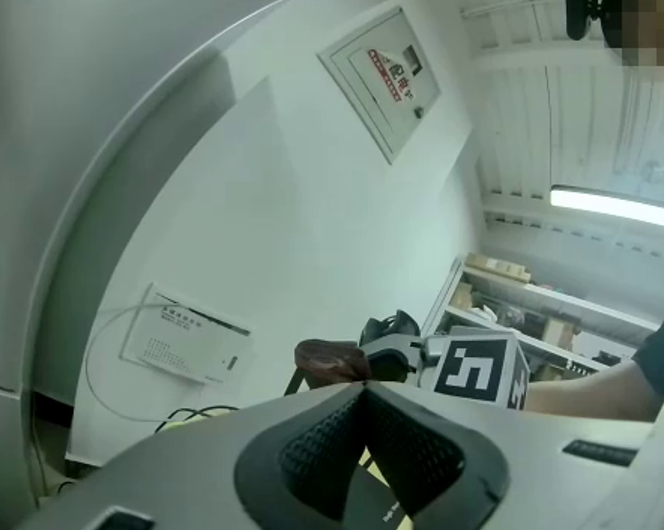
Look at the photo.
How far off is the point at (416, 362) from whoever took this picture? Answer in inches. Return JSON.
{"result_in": 8.3}
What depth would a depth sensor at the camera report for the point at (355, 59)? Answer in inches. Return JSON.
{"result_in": 23.9}
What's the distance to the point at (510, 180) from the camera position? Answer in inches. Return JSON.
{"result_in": 71.2}
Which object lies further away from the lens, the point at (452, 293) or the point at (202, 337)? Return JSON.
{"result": "point at (452, 293)"}
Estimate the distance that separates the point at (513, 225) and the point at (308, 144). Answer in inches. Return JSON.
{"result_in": 110.6}
